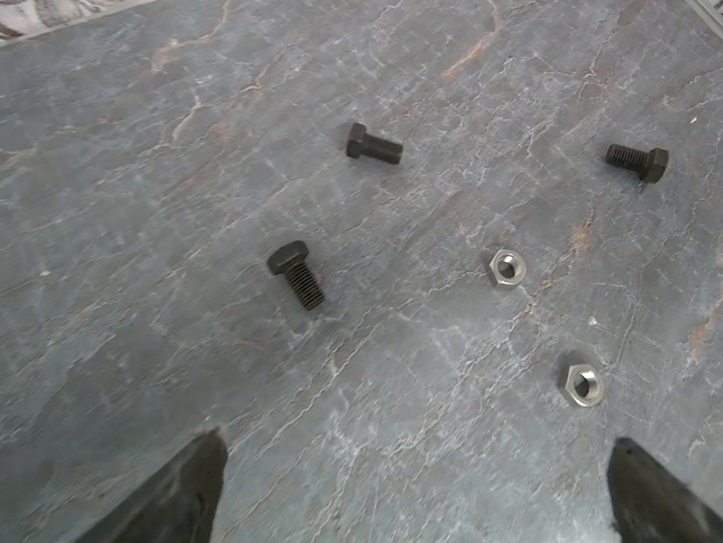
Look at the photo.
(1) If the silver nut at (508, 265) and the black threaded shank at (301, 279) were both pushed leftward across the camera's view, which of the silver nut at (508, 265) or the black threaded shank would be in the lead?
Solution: the black threaded shank
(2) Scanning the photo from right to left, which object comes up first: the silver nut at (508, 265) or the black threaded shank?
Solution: the silver nut
